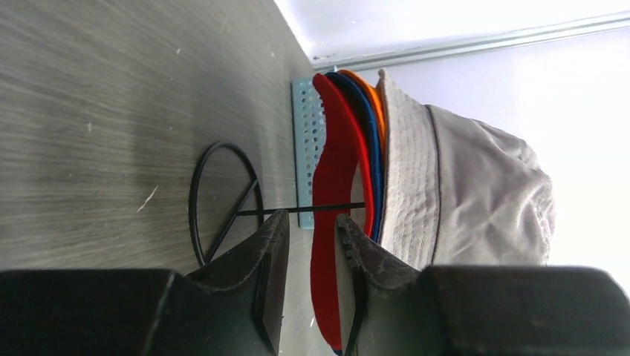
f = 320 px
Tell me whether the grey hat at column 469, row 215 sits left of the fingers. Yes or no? no
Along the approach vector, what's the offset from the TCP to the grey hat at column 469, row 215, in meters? 0.029 meters
